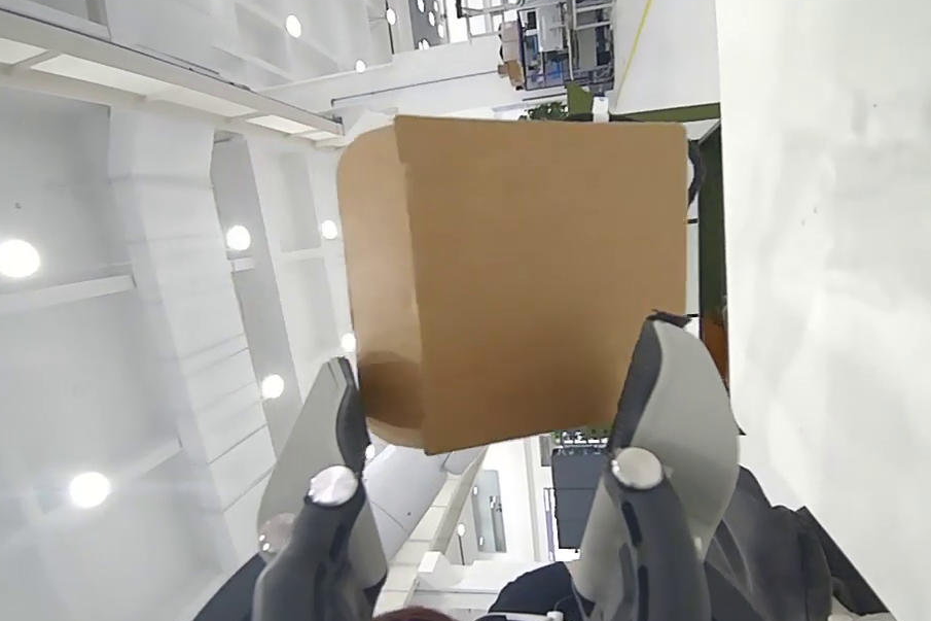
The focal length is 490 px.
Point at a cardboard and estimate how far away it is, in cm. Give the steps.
Pixel: (511, 256)
Edges: (510, 437), (512, 121)
Size in pixels = sqrt((512 - 510)**2 + (437 - 121)**2) = 316 px
Real size ~ 8.2 cm
Distance = focal length * real size / size in pixels = 490 * 8.2 / 316 = 12.7 cm
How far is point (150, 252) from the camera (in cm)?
350.2
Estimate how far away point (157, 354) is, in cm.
372.1
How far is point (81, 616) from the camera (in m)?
3.217
